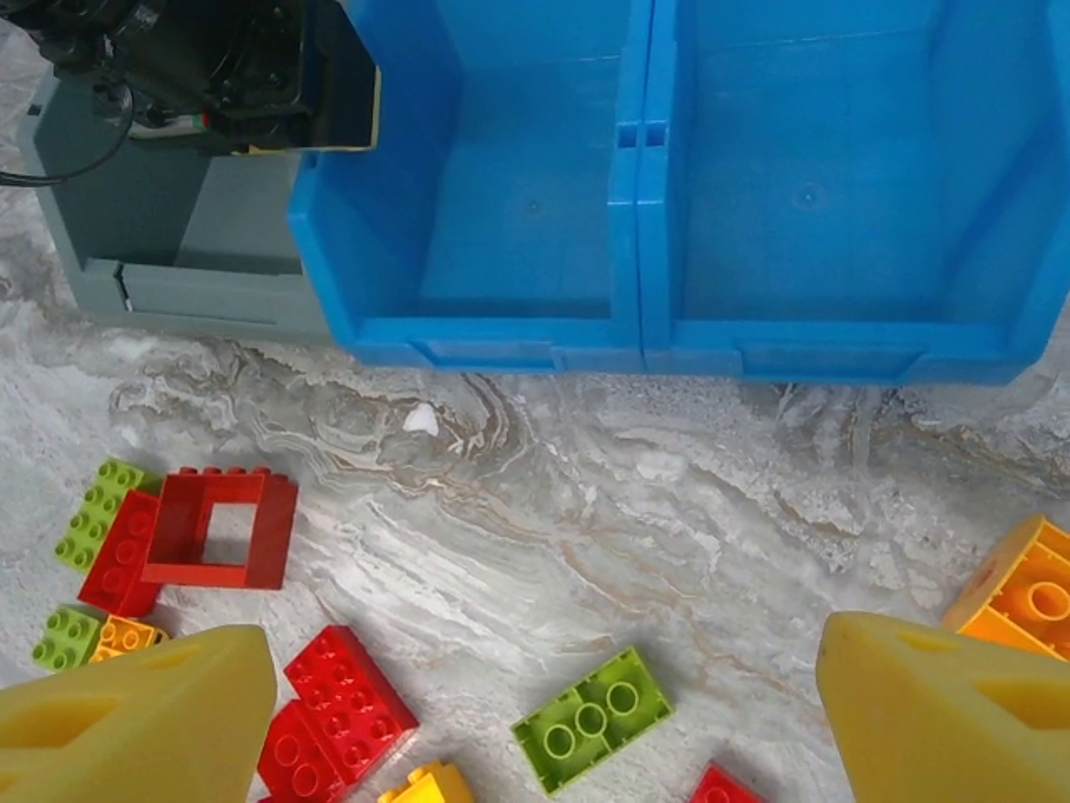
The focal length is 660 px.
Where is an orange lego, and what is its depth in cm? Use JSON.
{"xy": [1015, 601], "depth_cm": 23.5}
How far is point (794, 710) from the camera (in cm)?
27.4
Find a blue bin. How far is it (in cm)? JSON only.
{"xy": [470, 243], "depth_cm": 37.0}
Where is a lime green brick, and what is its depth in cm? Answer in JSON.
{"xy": [599, 715], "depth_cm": 27.5}
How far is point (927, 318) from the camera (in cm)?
29.5
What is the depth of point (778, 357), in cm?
26.1
